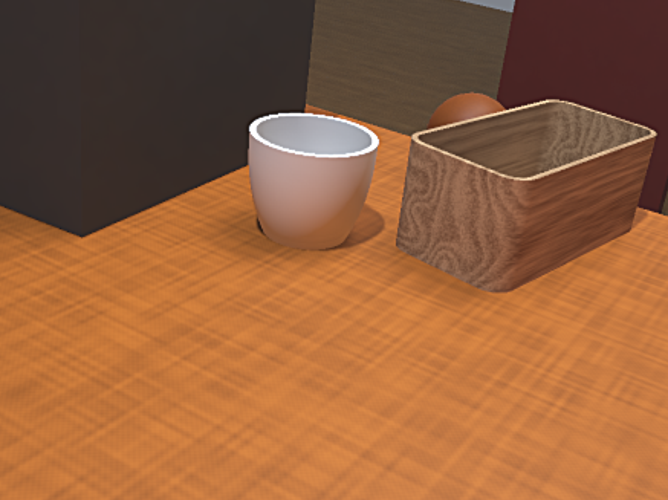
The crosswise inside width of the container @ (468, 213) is 6.6cm.
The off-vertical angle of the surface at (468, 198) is 0 degrees.
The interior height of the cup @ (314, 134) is 4.8cm.
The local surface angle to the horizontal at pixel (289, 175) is 87 degrees.
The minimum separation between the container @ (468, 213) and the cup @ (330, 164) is 1.6cm.
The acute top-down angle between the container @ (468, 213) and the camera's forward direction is 41 degrees.
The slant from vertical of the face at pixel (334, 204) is 9 degrees.
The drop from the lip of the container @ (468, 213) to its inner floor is 5.6cm.
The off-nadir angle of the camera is 64 degrees.
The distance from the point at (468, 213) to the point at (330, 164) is 6.9cm.
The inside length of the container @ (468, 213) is 14.2cm.
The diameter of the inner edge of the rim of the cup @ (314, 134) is 5.8cm.
